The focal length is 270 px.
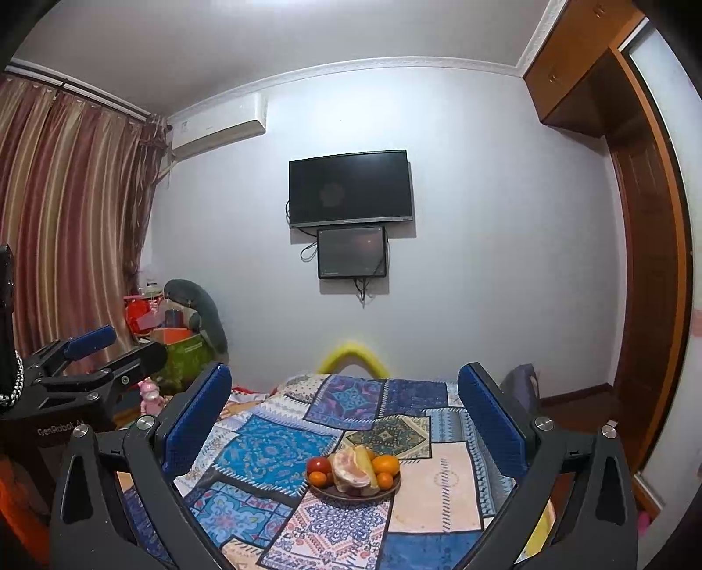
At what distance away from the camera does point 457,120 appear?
1.401m

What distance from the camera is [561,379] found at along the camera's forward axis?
54.68 inches

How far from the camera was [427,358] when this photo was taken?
1559mm

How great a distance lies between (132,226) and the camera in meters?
1.620

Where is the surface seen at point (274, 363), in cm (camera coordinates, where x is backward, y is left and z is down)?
(-174.5, 46.1, 49.3)

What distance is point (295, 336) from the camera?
170.2 centimetres

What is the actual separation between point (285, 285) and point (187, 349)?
2.562 feet

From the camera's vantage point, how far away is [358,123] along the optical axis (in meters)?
1.523

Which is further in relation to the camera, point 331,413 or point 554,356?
point 554,356

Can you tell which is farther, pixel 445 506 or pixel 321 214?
pixel 321 214

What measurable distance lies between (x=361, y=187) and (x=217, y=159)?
3.818 ft

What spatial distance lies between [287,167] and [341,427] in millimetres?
1566

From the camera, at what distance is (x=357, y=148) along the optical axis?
60.66 inches

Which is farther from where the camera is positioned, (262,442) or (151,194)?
(151,194)

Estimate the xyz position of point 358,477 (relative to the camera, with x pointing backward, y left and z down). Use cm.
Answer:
(-40.7, -2.7, 33.9)

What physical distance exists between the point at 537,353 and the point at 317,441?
1.563 m

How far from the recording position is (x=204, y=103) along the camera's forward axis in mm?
1690
